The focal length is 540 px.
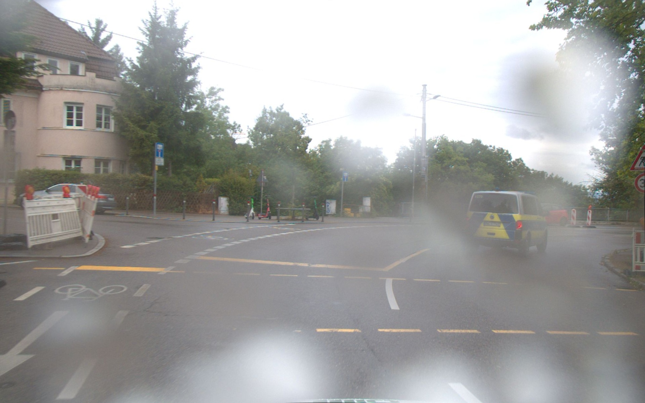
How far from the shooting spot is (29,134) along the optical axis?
1285 inches

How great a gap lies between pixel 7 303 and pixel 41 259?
415cm

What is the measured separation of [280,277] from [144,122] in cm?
2538

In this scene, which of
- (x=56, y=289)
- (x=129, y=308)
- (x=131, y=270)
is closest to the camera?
(x=129, y=308)

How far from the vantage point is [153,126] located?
32.1 meters

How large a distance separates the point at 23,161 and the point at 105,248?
923 inches

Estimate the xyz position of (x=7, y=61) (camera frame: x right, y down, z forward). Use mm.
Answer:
(-7746, -3143, 13117)

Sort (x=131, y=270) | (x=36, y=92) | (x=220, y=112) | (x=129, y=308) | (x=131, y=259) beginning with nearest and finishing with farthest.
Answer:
(x=129, y=308)
(x=131, y=270)
(x=131, y=259)
(x=36, y=92)
(x=220, y=112)

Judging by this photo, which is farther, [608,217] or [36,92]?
[608,217]

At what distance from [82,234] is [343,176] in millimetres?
25109

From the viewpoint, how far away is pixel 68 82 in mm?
32296

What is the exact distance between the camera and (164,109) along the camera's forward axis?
32871 mm

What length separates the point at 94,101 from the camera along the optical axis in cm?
3281

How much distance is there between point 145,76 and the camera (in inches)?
1299

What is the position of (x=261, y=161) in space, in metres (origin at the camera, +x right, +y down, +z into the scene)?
(-6.35, -3.34, 51.72)

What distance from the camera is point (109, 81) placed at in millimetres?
33387

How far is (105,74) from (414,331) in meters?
35.6

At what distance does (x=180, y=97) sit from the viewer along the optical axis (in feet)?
113

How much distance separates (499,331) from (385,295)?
246 cm

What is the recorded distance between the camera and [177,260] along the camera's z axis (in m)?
11.7

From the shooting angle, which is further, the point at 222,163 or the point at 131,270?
the point at 222,163

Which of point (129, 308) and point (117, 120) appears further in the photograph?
point (117, 120)

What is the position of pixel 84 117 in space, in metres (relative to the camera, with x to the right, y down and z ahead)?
(-14.68, -4.65, 32.71)
